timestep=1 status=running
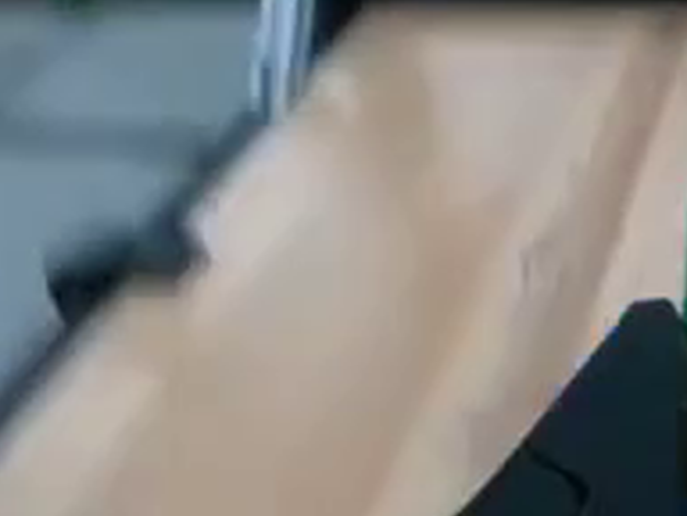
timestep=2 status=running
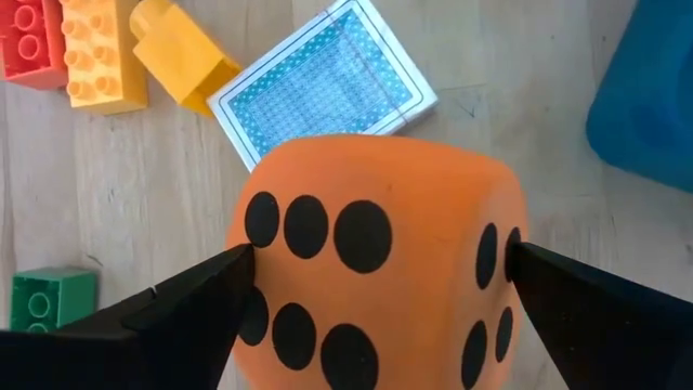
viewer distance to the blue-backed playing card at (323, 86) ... 0.15 metres.
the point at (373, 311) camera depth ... 0.08 metres.
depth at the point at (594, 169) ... 0.15 metres.
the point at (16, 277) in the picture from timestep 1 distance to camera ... 2.03 metres.
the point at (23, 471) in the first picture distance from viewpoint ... 0.41 metres.
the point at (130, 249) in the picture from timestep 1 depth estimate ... 0.49 metres.
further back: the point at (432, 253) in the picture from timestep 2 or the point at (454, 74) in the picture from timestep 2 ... The point at (454, 74) in the picture from timestep 2.
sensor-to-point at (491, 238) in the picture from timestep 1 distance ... 0.45 metres.
